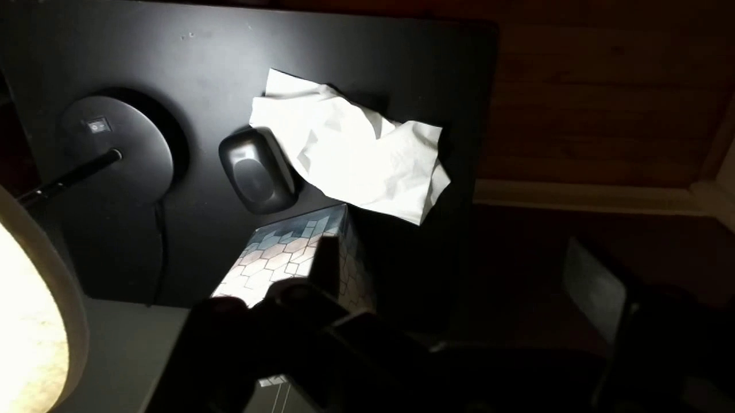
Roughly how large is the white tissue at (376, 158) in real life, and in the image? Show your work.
True size: about 20.6 cm
Opposite edges: (252, 112), (447, 185)
Size in the image = sqrt((447 - 252)^2 + (185 - 112)^2) = 208 px
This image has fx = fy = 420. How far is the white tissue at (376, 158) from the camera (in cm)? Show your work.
Distance = focal length * true size / size in the image = 420 * 20.6 / 208 = 41.6 cm
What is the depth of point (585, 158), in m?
1.092
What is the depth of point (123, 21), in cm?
38.5
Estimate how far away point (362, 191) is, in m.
0.439
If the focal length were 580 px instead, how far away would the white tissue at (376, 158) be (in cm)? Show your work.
Distance = focal length * true size / size in the image = 580 * 20.6 / 208 = 57.4 cm
